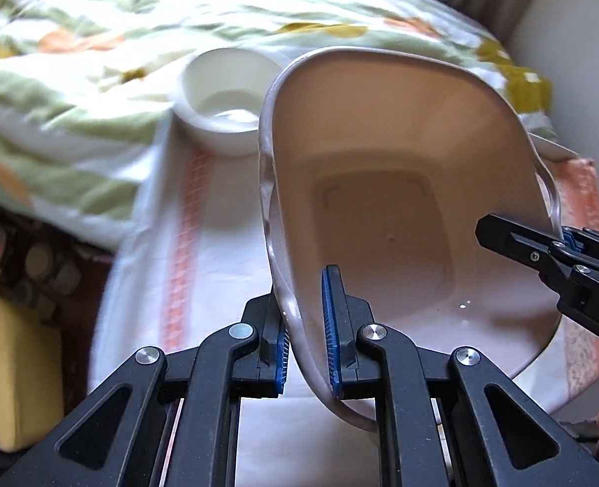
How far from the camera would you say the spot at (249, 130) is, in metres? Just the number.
0.216
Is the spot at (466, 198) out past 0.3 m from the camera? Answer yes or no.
No.
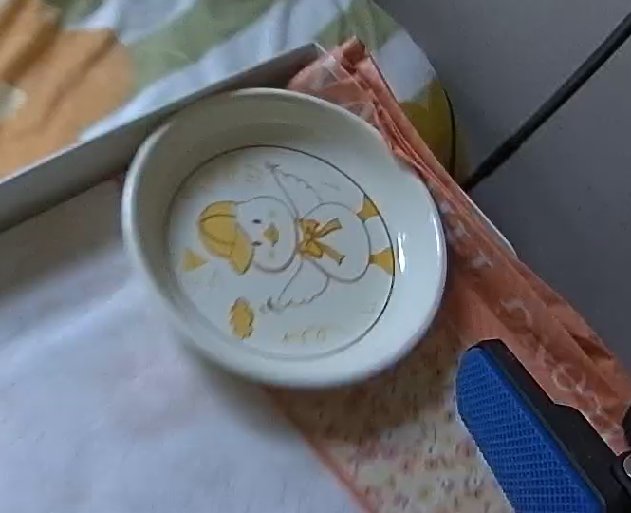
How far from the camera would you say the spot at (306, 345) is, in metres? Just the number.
0.302
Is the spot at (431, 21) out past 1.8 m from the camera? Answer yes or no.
No.
